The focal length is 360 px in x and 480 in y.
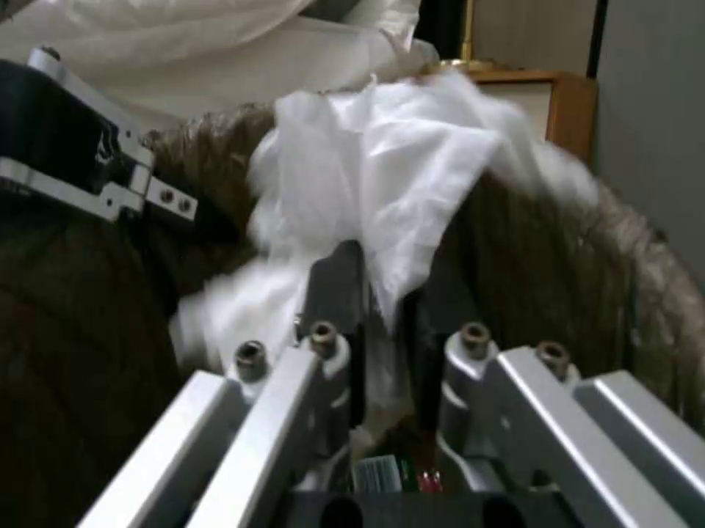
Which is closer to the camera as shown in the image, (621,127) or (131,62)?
(131,62)

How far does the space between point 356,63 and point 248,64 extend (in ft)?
0.910

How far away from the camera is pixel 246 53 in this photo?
64.1cm

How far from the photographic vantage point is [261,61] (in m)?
0.669

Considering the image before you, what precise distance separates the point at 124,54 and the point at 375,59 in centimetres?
54.4

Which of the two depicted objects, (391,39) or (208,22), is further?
(391,39)

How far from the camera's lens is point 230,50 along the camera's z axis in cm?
61.9

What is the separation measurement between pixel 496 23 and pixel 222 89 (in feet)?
2.534

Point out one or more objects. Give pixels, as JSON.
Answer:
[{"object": "crumpled white tissue", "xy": [382, 176]}]

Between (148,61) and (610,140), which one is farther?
(610,140)

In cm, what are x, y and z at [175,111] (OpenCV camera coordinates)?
(-28.3, -18.4, 56.7)

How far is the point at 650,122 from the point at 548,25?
0.295 meters

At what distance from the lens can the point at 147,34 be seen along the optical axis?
20.17 inches

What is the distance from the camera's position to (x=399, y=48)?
0.894 meters

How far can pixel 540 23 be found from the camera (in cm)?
90.5

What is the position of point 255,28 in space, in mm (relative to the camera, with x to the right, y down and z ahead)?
(-175, -318, 637)

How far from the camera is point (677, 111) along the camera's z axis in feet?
2.451

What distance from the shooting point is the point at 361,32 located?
33.59 inches
